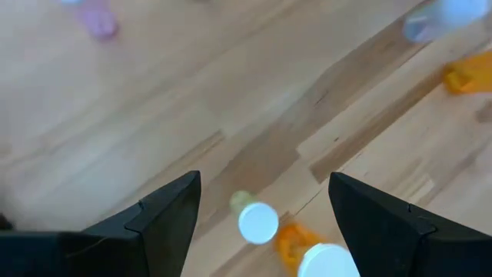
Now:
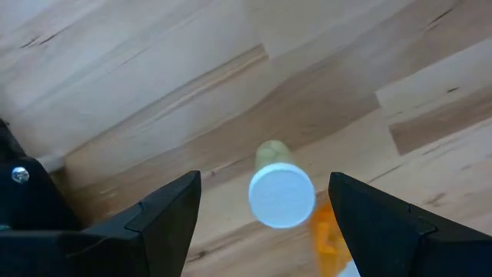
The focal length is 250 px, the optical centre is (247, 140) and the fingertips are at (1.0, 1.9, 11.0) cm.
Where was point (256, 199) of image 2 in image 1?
[244, 228]
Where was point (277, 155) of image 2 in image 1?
[244, 200]
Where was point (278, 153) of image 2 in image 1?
[245, 199]
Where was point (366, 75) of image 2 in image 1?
[288, 138]
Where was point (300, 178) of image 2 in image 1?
[267, 209]
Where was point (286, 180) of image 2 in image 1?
[260, 212]
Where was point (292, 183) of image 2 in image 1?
[263, 213]
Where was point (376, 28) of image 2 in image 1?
[290, 108]
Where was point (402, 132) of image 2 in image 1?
[316, 169]
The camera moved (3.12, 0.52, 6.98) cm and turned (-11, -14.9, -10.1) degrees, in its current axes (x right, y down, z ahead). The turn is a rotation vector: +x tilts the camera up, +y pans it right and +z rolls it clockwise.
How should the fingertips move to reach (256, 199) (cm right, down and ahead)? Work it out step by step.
Match in image 1: (244, 228)
Lens distortion: small
Without the rotation = (244, 228) rotated by (11, 14.9, 10.1) degrees = (298, 182)
Disparity in x = 298 - 256 = 42 px
Pixels from centre = 298 - 247 = 51 px
Depth = (focal length * move right - pixels from centre * move ahead) / disparity = (250 * 3.12 - 51 * 6.98) / 42 = (780 - 355.98) / 42 = 424.02 / 42 = 10.1 cm
Right of the camera = (x - centre x) * depth / focal length = (256 - 247) * 10.1 / 250 = 0.4 cm
Down from the camera = (y - centre y) * depth / focal length = (199 - 140) * 10.1 / 250 = 2.4 cm
Offset = (right, down, depth) - fingertips = (0.4, 2.4, 10.1) - (1.0, 1.9, 11.0) = (-0.6, 0.5, -0.9) cm
Is that point where the fingertips would close? yes
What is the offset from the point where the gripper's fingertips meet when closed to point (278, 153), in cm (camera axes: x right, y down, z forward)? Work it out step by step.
Match in image 1: (245, 199)
Lens distortion: small
Without the rotation = (245, 199) rotated by (11, 14.9, 10.1) degrees = (304, 155)
Disparity in x = 304 - 278 = 26 px
Pixels from centre = 304 - 247 = 57 px
Depth = (focal length * move right - pixels from centre * move ahead) / disparity = (250 * 3.12 - 57 * 6.98) / 26 = (780 - 397.86) / 26 = 382.14 / 26 = 14.7 cm
Right of the camera = (x - centre x) * depth / focal length = (278 - 247) * 14.7 / 250 = 1.8 cm
Down from the camera = (y - centre y) * depth / focal length = (153 - 140) * 14.7 / 250 = 0.8 cm
Offset = (right, down, depth) - fingertips = (1.8, 0.8, 14.7) - (1.0, 1.9, 11.0) = (0.8, -1.1, 3.7) cm
Is that point where the fingertips would close? no
